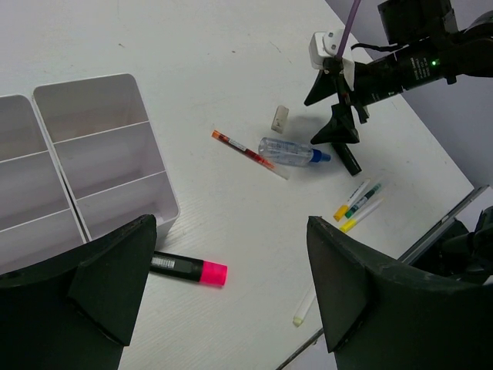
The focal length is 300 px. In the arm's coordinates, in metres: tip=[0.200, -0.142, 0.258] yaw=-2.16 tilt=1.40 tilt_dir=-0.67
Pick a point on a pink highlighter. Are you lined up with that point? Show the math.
Pink highlighter: at (202, 271)
Where the gripper would land, going straight down: (156, 296)
Error right in the picture ≈ 0.050 m
Error up in the picture ≈ 0.030 m
Picture right, in the arm's axes = (cos(yaw), sin(yaw)) = (cos(-2.16), sin(-2.16)) = (-0.556, -0.831)
Picture up, in the arm's axes = (-sin(yaw), cos(yaw)) = (0.831, -0.556)
Move = error right × picture right + error up × picture up = 0.050 × (-0.556, -0.831) + 0.030 × (0.831, -0.556) = (-0.003, -0.058) m
Target = tip + move = (0.200, -0.142) + (-0.003, -0.058) = (0.197, -0.200) m
Length of the move = √((-0.003)² + (-0.058)²) = 0.058 m
Lined up (within 0.02 m)? 0.058 ≥ 0.02, so no
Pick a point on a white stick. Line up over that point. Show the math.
White stick: at (300, 315)
Where the gripper would land, going straight down: (156, 296)
Error right in the picture ≈ 0.191 m
Error up in the picture ≈ -0.014 m
Picture right, in the arm's axes = (cos(yaw), sin(yaw)) = (cos(-2.16), sin(-2.16)) = (-0.556, -0.831)
Picture up, in the arm's axes = (-sin(yaw), cos(yaw)) = (0.831, -0.556)
Move = error right × picture right + error up × picture up = 0.191 × (-0.556, -0.831) + (-0.014) × (0.831, -0.556) = (-0.118, -0.151) m
Target = tip + move = (0.200, -0.142) + (-0.118, -0.151) = (0.082, -0.293) m
Length of the move = √((-0.118)² + (-0.151)²) = 0.192 m
Lined up before moving (within 0.02 m)? 0.192 ≥ 0.02, so no
